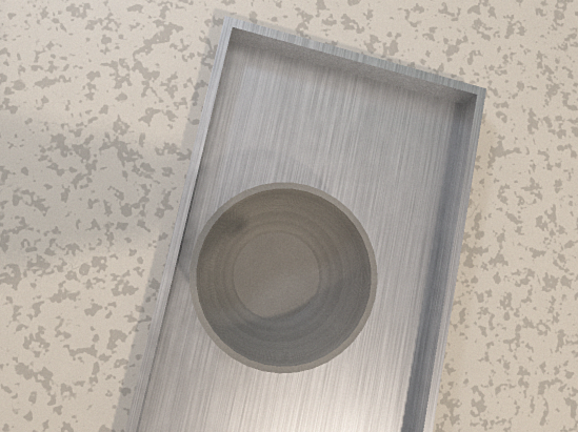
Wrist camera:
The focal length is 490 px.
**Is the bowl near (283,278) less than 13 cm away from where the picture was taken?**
no

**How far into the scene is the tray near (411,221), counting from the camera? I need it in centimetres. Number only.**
27

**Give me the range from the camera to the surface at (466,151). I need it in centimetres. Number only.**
27

